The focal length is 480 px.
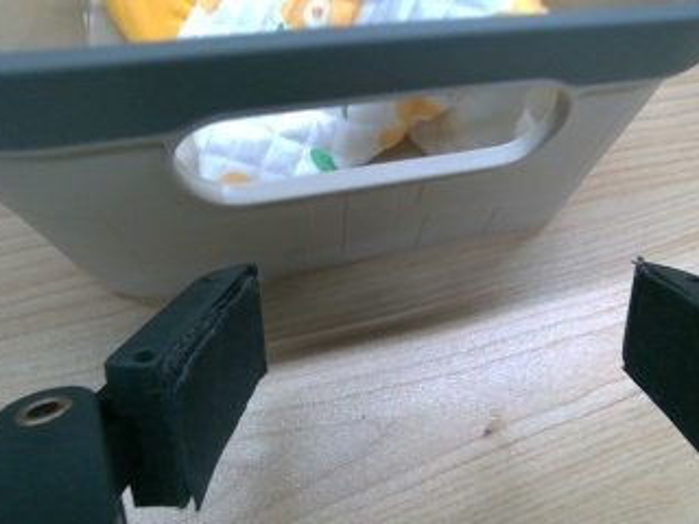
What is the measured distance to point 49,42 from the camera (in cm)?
17.6

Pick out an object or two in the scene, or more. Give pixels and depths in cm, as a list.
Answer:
- quilted white cloth (293,147): 15.5 cm

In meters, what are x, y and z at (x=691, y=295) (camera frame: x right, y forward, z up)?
(0.058, 0.075, -0.006)

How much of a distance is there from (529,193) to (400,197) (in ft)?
0.145

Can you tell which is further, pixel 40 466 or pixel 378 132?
pixel 378 132

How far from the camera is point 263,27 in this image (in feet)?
0.521

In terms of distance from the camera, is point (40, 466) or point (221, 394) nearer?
point (40, 466)

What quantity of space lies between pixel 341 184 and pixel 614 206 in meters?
0.125

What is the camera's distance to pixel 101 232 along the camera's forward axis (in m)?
0.115

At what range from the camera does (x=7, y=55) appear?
73 millimetres

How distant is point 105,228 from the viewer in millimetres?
113

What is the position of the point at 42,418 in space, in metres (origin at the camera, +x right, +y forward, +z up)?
(-0.039, 0.065, -0.020)

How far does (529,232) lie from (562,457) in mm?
79

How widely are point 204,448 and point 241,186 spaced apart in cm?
5.9

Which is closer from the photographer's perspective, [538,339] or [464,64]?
[464,64]

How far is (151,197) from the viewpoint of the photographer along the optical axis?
0.104m

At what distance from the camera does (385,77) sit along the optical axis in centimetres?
8.5

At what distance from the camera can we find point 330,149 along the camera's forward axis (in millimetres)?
153
